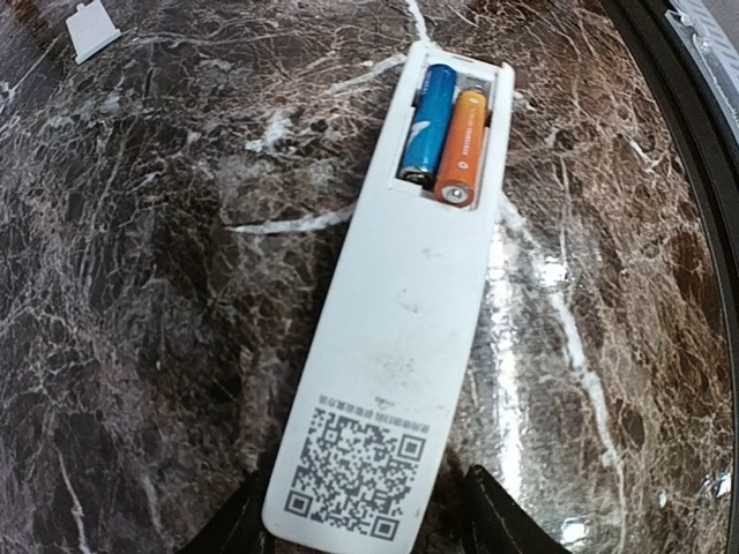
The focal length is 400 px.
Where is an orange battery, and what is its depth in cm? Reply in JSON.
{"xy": [462, 148], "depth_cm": 9.8}
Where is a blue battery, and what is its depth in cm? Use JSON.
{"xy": [432, 122], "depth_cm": 10.2}
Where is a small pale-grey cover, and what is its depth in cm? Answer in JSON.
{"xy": [91, 25], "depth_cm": 15.0}
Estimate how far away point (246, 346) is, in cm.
10.7
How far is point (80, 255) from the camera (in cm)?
11.5
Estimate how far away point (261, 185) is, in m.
0.121
